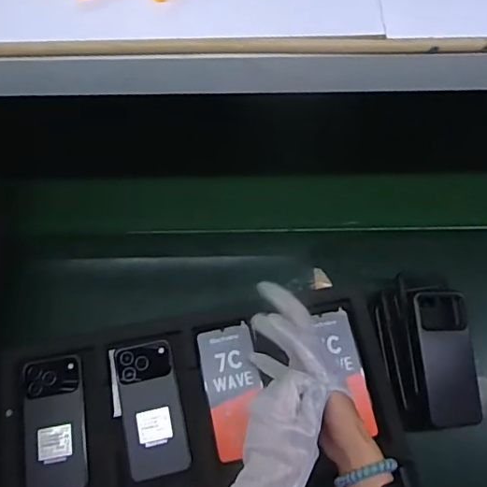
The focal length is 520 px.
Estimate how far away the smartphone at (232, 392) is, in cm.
66.3
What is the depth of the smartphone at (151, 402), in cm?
65.9
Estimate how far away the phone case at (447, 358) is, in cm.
66.6
